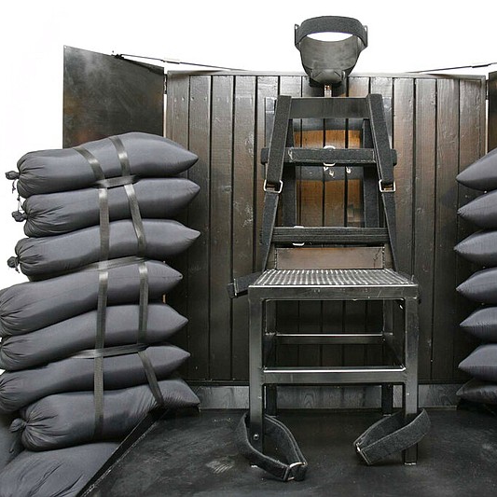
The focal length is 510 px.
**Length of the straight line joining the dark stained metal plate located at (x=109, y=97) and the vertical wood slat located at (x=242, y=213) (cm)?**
~65.8 cm

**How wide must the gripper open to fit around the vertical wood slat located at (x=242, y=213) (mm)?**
Somewhere near 77 mm.

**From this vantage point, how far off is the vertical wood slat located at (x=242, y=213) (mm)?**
Somewhere near 2028 mm.

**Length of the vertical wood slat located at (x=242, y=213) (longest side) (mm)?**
It's 1193 mm long.

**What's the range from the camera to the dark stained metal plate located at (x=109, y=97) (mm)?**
Approximately 1933 mm.

